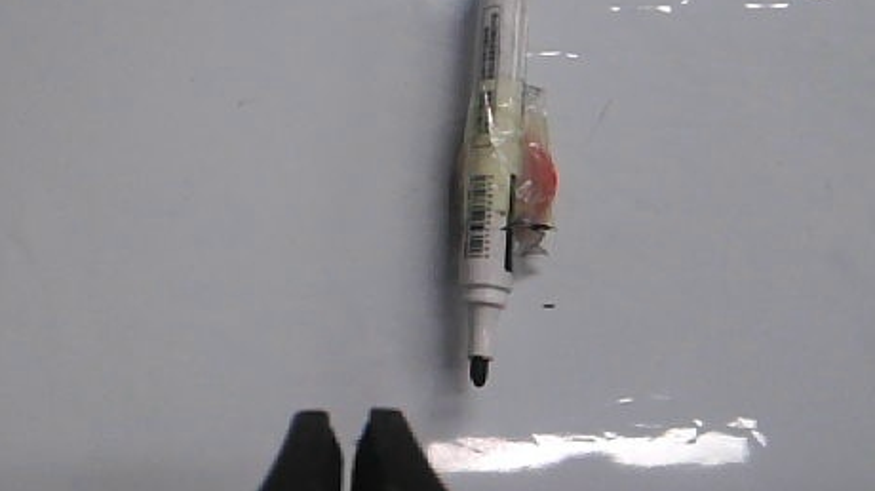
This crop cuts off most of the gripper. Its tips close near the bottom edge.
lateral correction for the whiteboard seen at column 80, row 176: 7.7 cm left
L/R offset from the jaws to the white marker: 4.3 cm right
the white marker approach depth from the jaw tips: 15.2 cm
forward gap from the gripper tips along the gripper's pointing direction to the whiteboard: 17.2 cm
